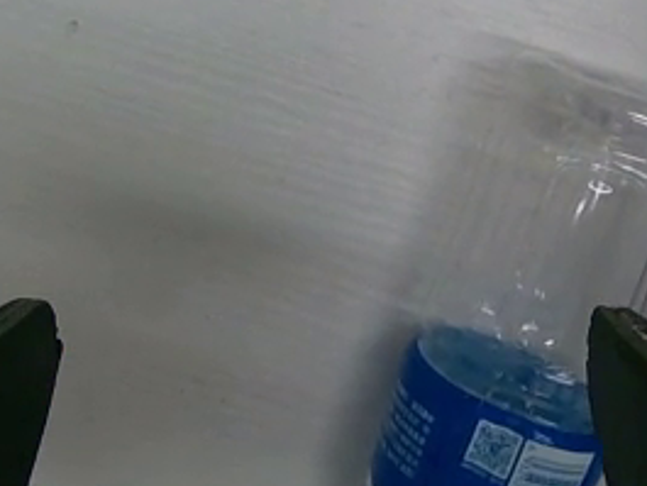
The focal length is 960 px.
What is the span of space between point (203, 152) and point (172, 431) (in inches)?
3.82

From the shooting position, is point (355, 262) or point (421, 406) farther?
point (355, 262)

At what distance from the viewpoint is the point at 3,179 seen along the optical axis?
0.292 m

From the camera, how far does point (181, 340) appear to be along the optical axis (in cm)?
31.3

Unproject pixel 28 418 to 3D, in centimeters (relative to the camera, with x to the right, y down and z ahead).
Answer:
(-4.3, 2.6, 14.2)

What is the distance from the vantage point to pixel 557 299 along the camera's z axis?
12.47 inches

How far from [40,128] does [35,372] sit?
0.158 meters

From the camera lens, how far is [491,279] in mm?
313

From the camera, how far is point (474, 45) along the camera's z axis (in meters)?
0.287

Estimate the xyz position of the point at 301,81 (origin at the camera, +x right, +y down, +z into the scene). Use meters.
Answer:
(-0.006, -0.048, 0.288)

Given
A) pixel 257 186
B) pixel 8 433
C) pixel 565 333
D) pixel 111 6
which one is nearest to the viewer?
pixel 8 433

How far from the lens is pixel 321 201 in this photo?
11.83 inches

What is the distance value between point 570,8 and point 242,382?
158 mm

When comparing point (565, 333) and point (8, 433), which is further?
point (565, 333)

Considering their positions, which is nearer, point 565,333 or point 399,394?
point 399,394

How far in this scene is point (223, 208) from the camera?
299mm

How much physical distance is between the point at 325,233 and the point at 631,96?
0.105 meters

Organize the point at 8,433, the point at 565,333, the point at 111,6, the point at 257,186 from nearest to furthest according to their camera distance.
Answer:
the point at 8,433
the point at 111,6
the point at 257,186
the point at 565,333

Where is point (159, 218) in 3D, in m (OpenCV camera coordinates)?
(-0.050, -0.008, 0.299)

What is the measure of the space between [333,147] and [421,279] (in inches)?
2.08

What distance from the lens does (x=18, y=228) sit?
29.7 cm

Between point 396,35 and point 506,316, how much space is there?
100mm

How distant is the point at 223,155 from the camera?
29.4 cm
